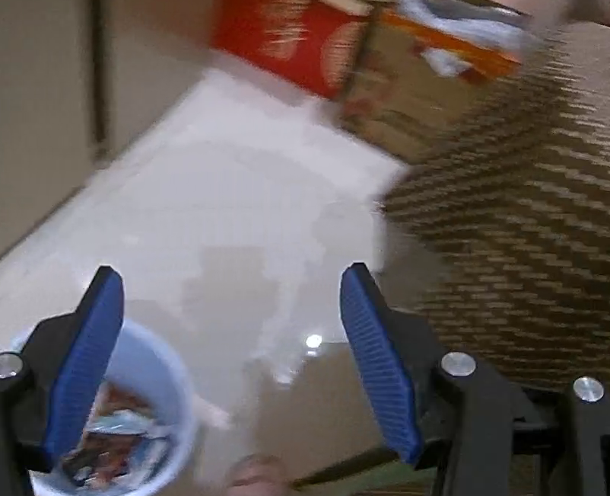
Is a blue bin visible?
=> yep
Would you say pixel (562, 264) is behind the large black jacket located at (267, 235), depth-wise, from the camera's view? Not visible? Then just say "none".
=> none
